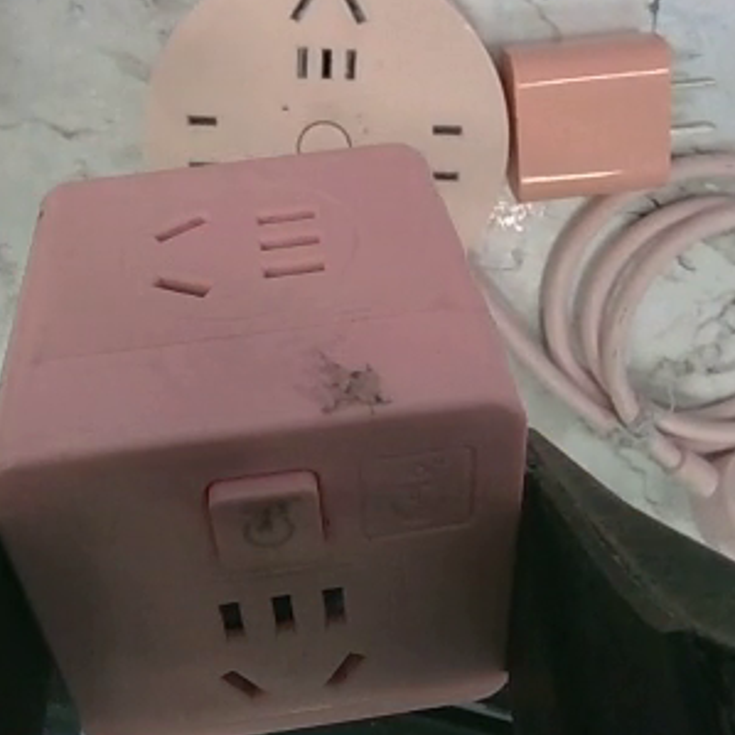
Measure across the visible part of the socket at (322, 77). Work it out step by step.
Real size ~ 9.1 cm
Opposite edges: (171, 41), (505, 122)
Apparent size = sqrt((505 - 171)**2 + (122 - 41)**2) = 344 px
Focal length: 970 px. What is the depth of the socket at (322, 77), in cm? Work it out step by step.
Depth = focal length * real size / apparent size = 970 * 9.1 / 344 = 25.7 cm
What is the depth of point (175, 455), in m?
0.099
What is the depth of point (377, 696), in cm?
13.0
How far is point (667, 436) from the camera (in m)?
0.326
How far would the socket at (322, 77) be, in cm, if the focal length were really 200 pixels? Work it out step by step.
Depth = focal length * real size / apparent size = 200 * 9.1 / 344 = 5.3 cm
